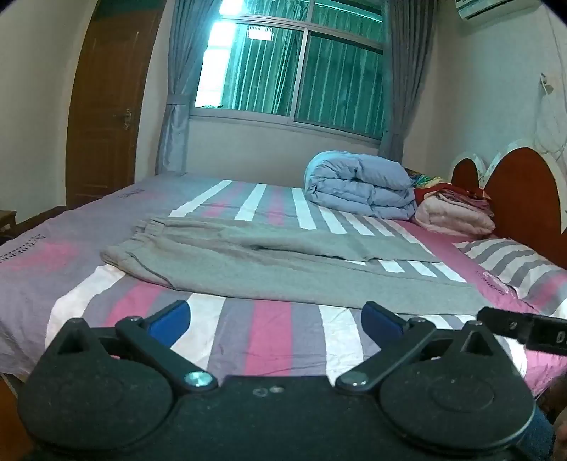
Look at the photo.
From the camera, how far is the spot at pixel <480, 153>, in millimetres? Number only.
1312
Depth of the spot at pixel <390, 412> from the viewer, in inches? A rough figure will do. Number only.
2
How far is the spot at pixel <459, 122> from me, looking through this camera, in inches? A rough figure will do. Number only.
60
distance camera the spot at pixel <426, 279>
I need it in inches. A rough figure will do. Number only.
23
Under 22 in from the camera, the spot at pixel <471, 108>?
No
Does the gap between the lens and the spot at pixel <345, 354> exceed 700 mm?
No
